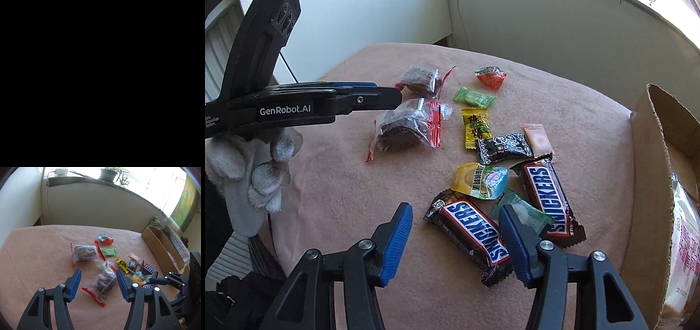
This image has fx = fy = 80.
the pink cloth-covered table near (37, 254) distance from viewpoint (m):
0.149
spatial distance pixel (78, 278) to the pink cloth-covered table near (37, 254) (m):
0.137
camera proximity pixel (61, 282) vs pixel (132, 207):
pixel (61, 282)
depth at pixel (39, 288) (m):
0.061
